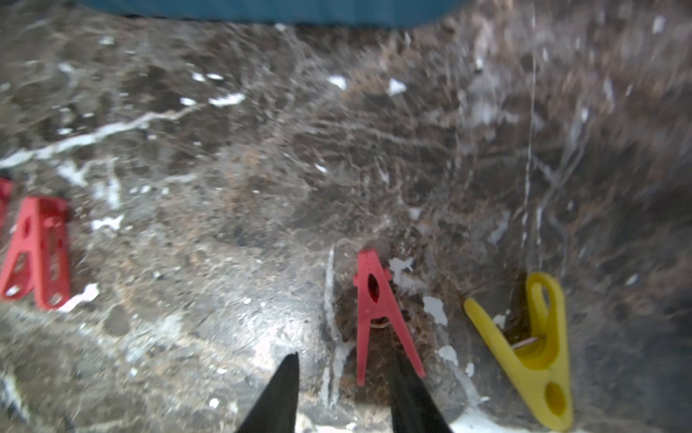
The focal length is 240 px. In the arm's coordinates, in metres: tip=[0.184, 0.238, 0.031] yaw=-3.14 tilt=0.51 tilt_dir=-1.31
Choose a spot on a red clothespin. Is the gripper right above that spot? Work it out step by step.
Red clothespin: at (371, 300)
Spot straight below the gripper: (350, 335)
Gap right in the picture ≈ 0.010 m
Gap up in the picture ≈ 0.020 m
Picture right, in the arm's axes = (cos(yaw), sin(yaw)) = (cos(-3.14), sin(-3.14)) = (-1.000, -0.002)
Picture up, in the arm's axes = (-sin(yaw), cos(yaw)) = (0.002, -1.000)
Move = gap right × picture right + gap up × picture up = 0.010 × (-1.000, -0.002) + 0.020 × (0.002, -1.000) = (-0.010, -0.020) m
New position = tip + move = (0.184, 0.238) + (-0.010, -0.020) = (0.174, 0.218) m
Distance to move = √((-0.010)² + (-0.020)²) = 0.022 m
Lined up (within 0.02 m)? 0.022 ≥ 0.02, so no
